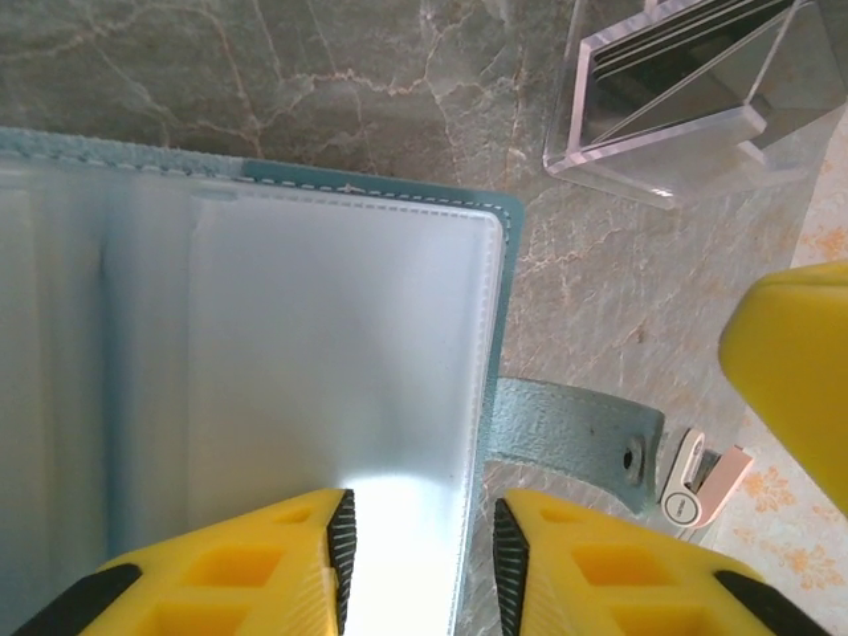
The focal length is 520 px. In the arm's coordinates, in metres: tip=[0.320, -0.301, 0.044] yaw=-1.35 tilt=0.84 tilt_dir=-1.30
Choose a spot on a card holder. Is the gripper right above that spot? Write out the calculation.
Card holder: pixel (305, 384)
Going straight down, the gripper lands at: (401, 497)
Offset right in the image ≈ -0.012 m
Offset up in the image ≈ 0.026 m
Image right, in the arm's axes = (cos(yaw), sin(yaw)) = (cos(-1.35), sin(-1.35)) = (0.219, -0.976)
Image up, in the arm's axes = (-sin(yaw), cos(yaw)) = (0.976, 0.219)
Move = offset right * image right + offset up * image up = -0.012 * (0.219, -0.976) + 0.026 * (0.976, 0.219) = (0.023, 0.017) m
Goal = tip + move = (0.320, -0.301) + (0.023, 0.017) = (0.343, -0.284) m
Length of the move = sqrt(0.023^2 + 0.017^2) = 0.029 m
Lined up (within 0.02 m)? 0.029 >= 0.02, so no
